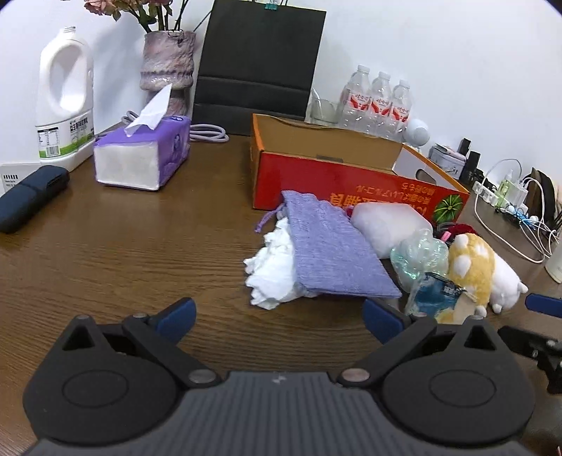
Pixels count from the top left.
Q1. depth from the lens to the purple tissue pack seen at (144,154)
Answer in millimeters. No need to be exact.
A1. 273

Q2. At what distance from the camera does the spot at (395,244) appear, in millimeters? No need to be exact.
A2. 248

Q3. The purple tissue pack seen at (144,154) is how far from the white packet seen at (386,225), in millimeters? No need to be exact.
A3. 285

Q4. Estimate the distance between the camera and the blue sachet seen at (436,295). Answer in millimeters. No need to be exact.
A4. 200

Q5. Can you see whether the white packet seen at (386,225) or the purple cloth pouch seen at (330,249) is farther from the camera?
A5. white packet

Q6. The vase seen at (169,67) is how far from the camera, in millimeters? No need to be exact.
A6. 456

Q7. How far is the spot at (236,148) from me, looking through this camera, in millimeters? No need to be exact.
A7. 476

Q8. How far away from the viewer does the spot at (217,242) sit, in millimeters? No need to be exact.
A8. 250

